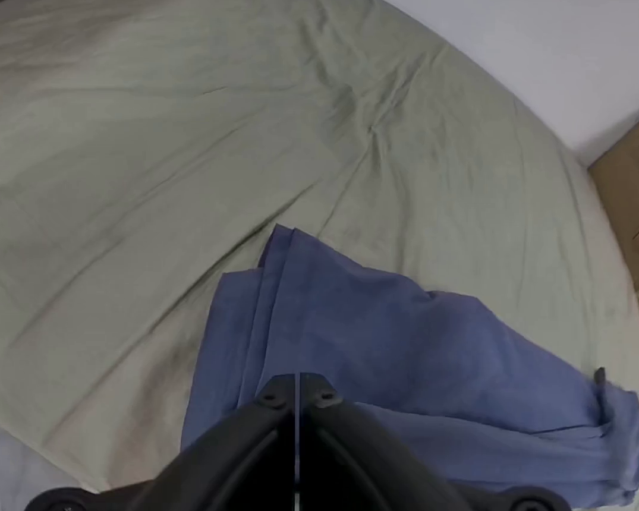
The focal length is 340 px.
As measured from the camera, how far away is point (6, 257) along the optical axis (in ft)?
0.47

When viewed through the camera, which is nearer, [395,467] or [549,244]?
[395,467]

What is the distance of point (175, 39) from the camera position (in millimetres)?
306

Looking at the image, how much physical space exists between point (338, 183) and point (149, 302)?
188 millimetres

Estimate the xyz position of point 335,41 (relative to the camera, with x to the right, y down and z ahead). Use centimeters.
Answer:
(3.0, -33.6, 46.4)

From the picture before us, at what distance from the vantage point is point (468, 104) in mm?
589

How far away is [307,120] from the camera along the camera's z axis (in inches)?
12.72

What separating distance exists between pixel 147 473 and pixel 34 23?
0.46 m

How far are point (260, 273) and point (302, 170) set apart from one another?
4.44 inches

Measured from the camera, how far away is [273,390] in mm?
97

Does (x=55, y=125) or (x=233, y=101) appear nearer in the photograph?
(x=55, y=125)

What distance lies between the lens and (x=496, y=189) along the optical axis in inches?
17.70

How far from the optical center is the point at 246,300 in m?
0.20

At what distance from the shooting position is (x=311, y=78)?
37.0 centimetres

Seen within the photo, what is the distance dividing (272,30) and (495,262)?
0.42 m

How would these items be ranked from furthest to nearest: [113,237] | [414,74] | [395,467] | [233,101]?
[414,74], [233,101], [113,237], [395,467]

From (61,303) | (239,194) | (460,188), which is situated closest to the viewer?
(61,303)

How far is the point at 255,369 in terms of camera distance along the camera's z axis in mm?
176

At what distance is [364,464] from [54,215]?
0.22 meters

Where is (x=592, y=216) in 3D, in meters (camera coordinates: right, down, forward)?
(0.731, -0.092, 0.714)

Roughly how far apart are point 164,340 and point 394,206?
233 millimetres

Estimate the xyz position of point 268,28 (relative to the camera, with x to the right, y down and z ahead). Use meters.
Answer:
(-0.067, -0.320, 0.402)
